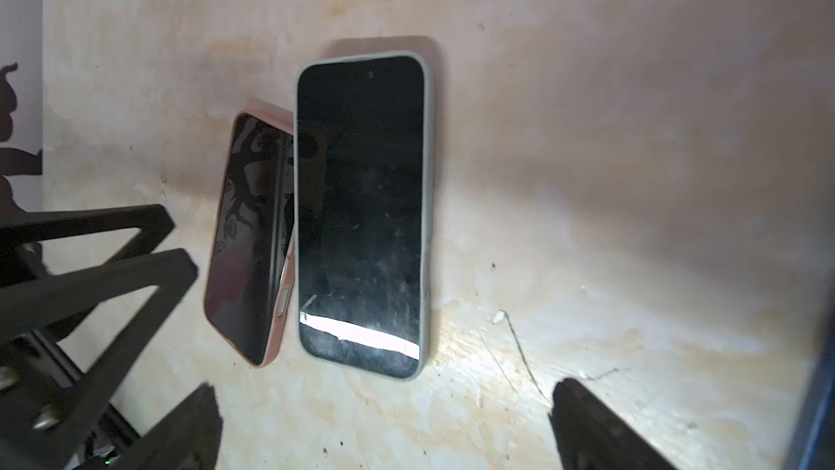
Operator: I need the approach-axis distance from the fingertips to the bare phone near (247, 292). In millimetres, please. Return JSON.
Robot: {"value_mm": 125}
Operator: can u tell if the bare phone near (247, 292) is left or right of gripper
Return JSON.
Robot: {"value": "left"}
